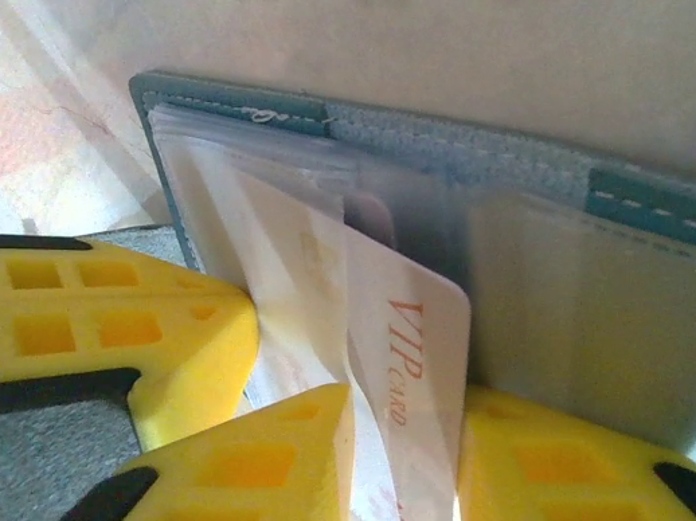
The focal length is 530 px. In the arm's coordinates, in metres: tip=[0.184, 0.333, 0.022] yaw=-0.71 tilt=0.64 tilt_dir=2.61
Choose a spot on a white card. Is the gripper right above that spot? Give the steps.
White card: at (406, 330)
Spot straight below the gripper: (401, 410)
Error right in the image ~ 0.003 m
Error up in the image ~ 0.024 m
Image right, in the arm's axes = (cos(yaw), sin(yaw)) = (cos(-0.71), sin(-0.71)) = (0.758, -0.652)
Image up, in the arm's axes = (-sin(yaw), cos(yaw)) = (0.652, 0.758)
Move = error right * image right + error up * image up = 0.003 * (0.758, -0.652) + 0.024 * (0.652, 0.758) = (0.018, 0.016) m
Target = tip + move = (0.184, 0.333) + (0.018, 0.016) = (0.202, 0.349) m
Distance to move = sqrt(0.018**2 + 0.016**2) = 0.024 m
Lined up (within 0.02 m)? 0.024 >= 0.02, so no
